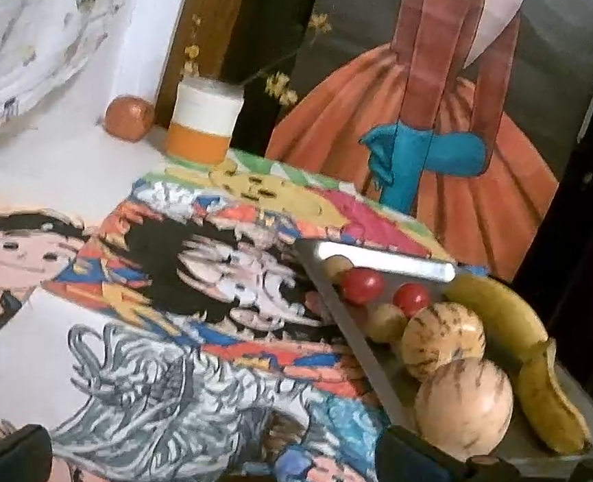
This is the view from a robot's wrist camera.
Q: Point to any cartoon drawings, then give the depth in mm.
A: [140, 380], 211mm
